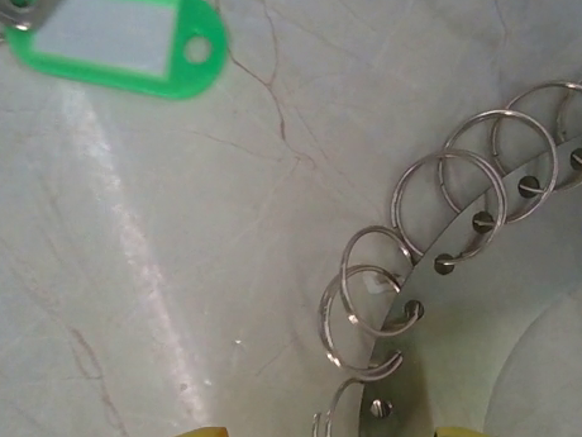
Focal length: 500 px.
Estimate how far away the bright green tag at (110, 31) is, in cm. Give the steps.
Real size ≈ 3.9 cm
Endpoints: (49, 19), (226, 54)
Size in pixels = √((226 - 49)² + (54 - 19)²) = 180 px
Depth = focal length · real size / size in pixels = 500 · 3.9 / 180 = 10.8 cm
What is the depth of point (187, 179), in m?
0.11
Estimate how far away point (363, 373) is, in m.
0.11
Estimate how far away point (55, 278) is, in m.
0.11
